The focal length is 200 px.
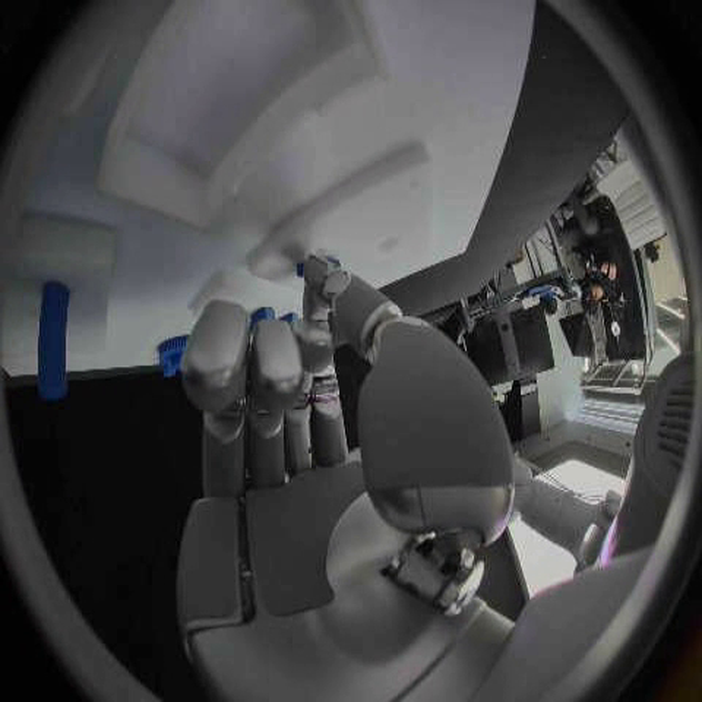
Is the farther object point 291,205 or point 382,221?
point 382,221

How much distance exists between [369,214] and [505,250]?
0.859 ft

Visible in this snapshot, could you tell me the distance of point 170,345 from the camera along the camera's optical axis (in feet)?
0.501

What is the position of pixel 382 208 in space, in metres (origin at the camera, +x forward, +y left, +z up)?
(0.094, -0.020, 0.061)

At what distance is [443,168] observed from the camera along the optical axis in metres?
0.078

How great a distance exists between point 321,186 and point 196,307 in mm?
121

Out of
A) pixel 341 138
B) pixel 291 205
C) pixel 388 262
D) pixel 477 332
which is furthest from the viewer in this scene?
pixel 477 332

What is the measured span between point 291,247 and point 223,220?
41 millimetres

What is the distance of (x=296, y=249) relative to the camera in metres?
0.107

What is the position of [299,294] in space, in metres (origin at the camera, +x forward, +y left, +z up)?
(0.170, 0.041, 0.039)

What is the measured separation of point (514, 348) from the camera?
32.71 inches

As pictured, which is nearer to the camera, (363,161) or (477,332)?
(363,161)

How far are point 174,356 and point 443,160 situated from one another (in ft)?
0.857

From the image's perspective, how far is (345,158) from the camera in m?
0.066

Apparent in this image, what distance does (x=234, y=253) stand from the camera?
0.097m

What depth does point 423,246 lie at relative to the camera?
0.508ft

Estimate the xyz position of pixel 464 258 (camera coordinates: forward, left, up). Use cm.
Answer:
(22.0, -15.7, 9.6)

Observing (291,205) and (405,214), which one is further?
(405,214)

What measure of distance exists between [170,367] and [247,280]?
0.484 ft

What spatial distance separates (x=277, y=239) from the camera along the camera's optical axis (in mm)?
96

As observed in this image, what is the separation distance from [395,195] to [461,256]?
0.586ft

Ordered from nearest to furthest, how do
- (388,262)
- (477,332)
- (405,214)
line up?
(405,214)
(388,262)
(477,332)

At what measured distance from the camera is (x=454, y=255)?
7.64 inches
